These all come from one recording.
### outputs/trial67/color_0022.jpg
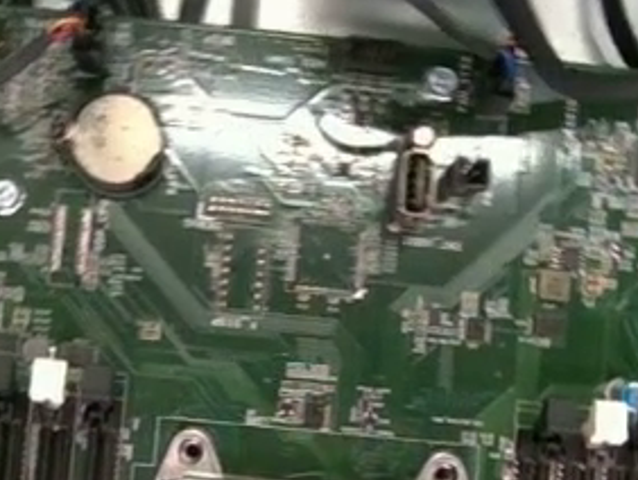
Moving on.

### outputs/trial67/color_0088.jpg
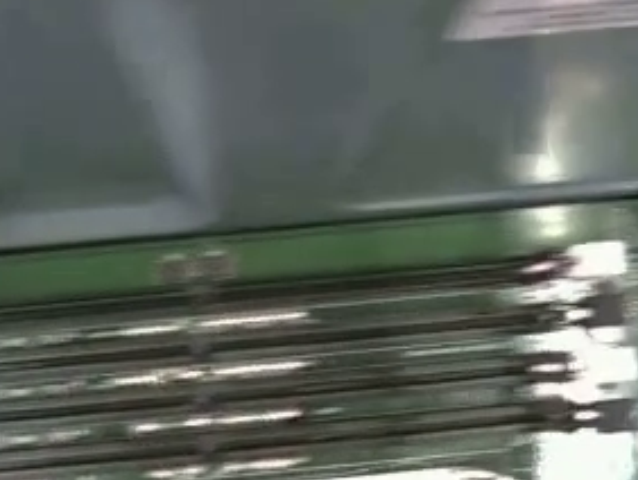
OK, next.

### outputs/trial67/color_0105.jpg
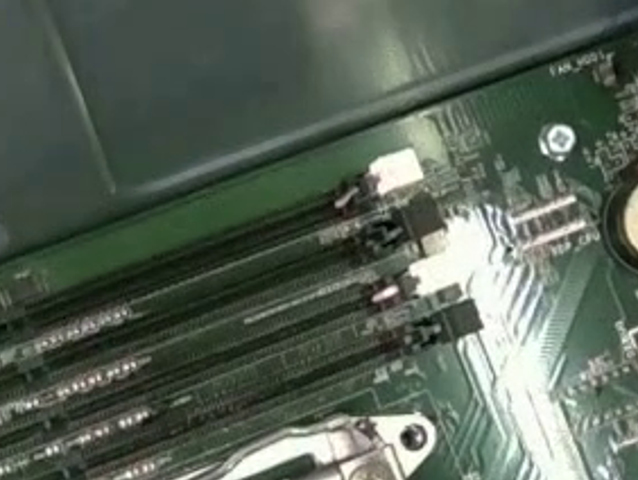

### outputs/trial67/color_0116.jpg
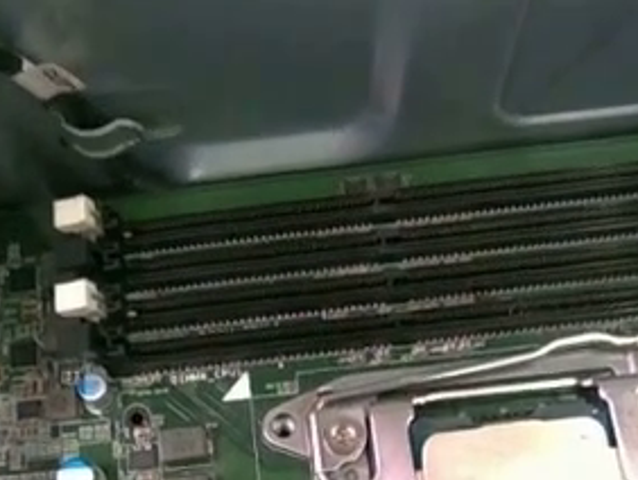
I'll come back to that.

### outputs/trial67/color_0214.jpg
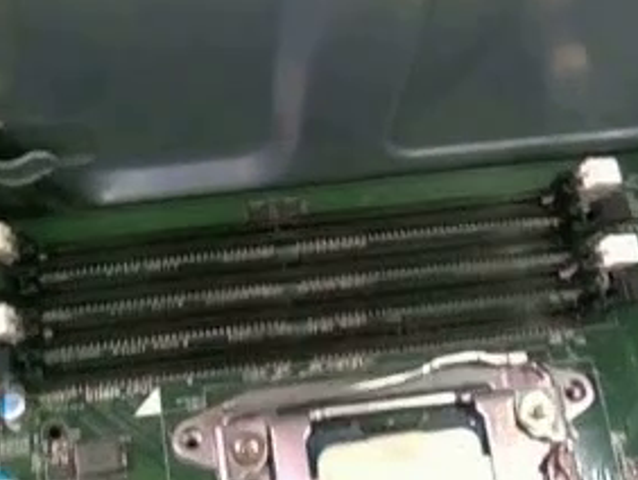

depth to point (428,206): 23 cm
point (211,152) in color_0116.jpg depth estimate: 22 cm
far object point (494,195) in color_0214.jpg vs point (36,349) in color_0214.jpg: Point (494,195) in color_0214.jpg
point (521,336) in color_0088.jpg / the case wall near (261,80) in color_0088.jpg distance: 11 cm
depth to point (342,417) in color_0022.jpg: 20 cm
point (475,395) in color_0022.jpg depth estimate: 20 cm
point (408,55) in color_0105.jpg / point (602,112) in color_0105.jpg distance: 6 cm
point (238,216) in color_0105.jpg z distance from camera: 18 cm
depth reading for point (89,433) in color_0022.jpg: 18 cm
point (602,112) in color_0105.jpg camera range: 20 cm
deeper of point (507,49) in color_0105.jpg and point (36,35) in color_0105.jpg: Point (507,49) in color_0105.jpg
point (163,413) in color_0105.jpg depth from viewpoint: 17 cm
